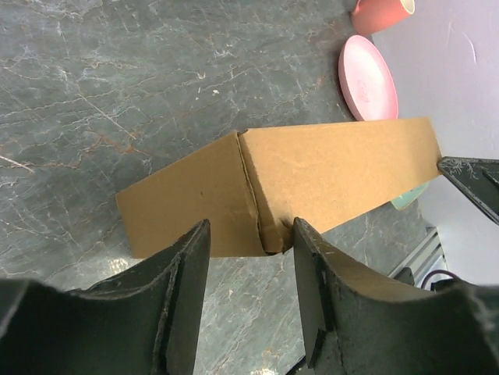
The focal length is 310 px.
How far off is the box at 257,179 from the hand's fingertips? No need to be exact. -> 1 inch
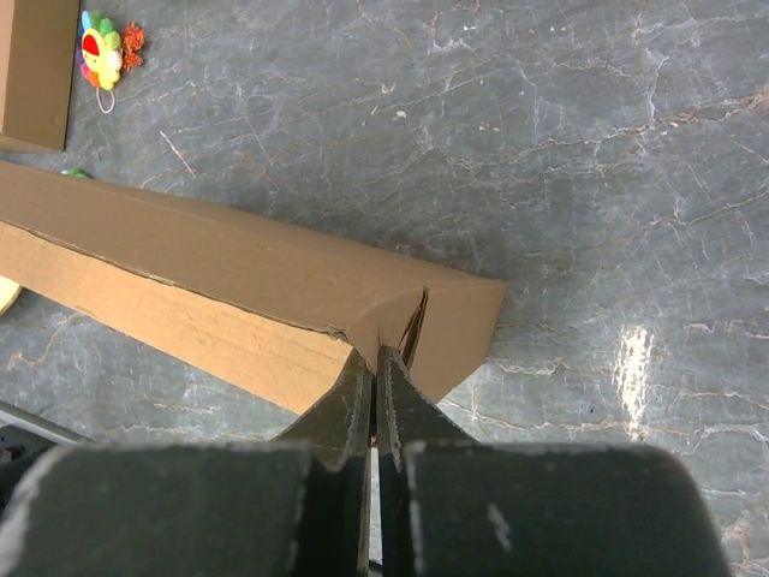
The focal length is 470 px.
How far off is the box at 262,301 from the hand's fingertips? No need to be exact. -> 2 inches
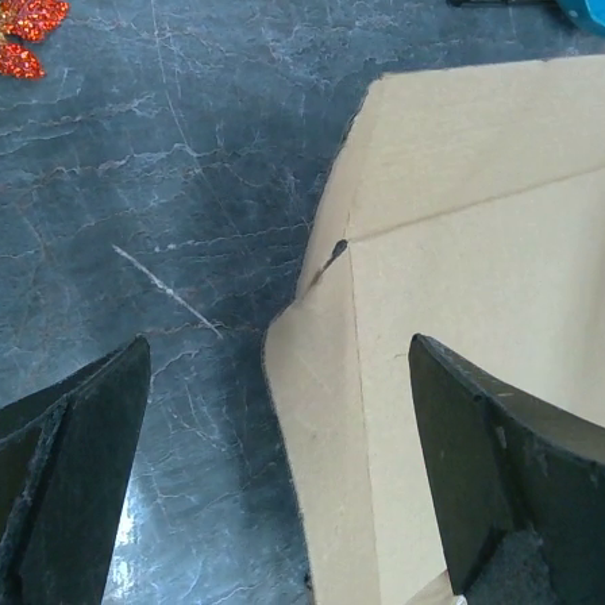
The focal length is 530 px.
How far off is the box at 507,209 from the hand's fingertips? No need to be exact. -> 6 inches
